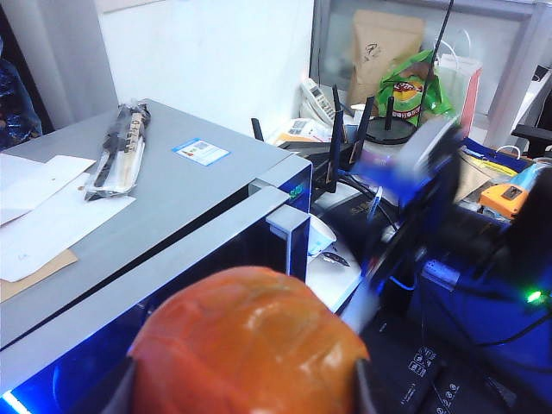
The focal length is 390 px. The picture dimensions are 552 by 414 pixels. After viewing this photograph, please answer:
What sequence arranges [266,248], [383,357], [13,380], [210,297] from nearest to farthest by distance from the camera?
1. [210,297]
2. [13,380]
3. [266,248]
4. [383,357]

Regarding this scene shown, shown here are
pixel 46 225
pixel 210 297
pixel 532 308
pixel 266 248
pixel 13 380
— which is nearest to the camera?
pixel 210 297

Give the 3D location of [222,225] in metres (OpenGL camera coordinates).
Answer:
(-0.062, -0.018, -0.392)

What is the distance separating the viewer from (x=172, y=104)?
2.569ft

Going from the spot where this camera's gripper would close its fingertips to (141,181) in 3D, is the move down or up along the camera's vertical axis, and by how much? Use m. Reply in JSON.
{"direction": "up", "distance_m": 0.068}

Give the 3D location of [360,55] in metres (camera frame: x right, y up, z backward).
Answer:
(0.213, 0.418, -1.079)

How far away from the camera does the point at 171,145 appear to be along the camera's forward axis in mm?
513

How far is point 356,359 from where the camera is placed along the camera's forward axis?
3.98 inches

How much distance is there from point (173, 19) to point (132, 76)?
0.426 ft

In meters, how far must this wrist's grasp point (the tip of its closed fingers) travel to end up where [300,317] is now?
0.02

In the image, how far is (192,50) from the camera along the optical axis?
77.2cm

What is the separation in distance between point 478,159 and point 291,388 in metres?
0.92

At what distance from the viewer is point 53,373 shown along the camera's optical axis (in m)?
0.28

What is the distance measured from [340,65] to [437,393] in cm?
96.9

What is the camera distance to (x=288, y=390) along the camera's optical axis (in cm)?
8.8

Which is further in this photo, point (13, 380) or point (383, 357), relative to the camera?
point (383, 357)

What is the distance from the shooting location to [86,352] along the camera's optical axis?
29.5 centimetres

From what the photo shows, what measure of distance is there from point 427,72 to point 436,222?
718 mm

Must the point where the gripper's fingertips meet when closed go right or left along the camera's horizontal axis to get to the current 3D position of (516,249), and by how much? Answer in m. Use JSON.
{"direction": "right", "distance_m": 0.186}

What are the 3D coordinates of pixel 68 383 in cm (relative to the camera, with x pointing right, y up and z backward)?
(-16.0, -13.1, -29.3)

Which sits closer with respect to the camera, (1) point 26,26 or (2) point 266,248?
(2) point 266,248

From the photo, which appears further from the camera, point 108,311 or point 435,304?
point 435,304

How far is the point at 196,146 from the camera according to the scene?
1.685 feet

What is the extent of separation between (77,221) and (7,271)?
74mm

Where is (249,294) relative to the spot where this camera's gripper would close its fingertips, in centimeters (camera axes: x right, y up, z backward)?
(0.0, 1.4, -1.3)

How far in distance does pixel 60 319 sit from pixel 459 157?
330 millimetres

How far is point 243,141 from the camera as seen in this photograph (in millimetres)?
529
